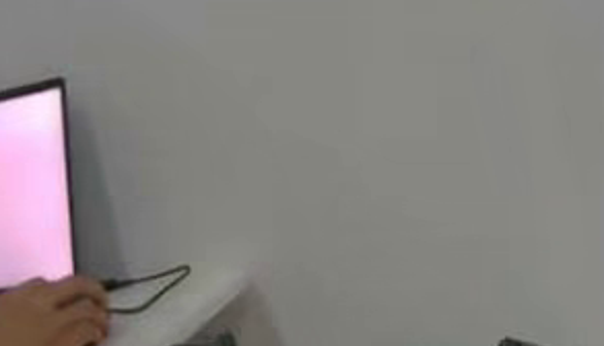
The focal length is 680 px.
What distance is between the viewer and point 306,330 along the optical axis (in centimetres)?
76.2

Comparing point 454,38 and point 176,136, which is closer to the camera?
point 454,38

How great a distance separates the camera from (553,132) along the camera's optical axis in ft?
2.156

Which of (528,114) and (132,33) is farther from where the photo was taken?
(132,33)

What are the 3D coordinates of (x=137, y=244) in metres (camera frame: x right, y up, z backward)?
(-0.196, -0.085, -0.823)

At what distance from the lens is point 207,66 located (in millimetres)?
773

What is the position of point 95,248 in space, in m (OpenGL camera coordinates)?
(-0.251, -0.092, -0.843)

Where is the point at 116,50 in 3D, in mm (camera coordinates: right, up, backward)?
(-215, 142, -808)

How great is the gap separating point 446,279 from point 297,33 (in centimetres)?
30.4

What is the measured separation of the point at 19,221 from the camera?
806 millimetres

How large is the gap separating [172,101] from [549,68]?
0.413 metres

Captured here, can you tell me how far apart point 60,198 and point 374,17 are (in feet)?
1.334

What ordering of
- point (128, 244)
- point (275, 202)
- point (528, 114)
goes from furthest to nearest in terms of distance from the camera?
point (128, 244) > point (275, 202) > point (528, 114)

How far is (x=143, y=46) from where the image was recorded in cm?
79.7

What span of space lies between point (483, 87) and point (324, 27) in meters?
0.178

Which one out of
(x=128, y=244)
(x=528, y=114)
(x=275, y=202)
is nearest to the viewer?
(x=528, y=114)

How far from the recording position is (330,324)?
0.751m

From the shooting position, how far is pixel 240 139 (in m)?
0.768

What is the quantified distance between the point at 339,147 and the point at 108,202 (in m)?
0.297

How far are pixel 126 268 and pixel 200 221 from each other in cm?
11.9

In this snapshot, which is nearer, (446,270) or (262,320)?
(446,270)

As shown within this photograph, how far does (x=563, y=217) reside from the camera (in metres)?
0.660

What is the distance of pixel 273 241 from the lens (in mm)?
766
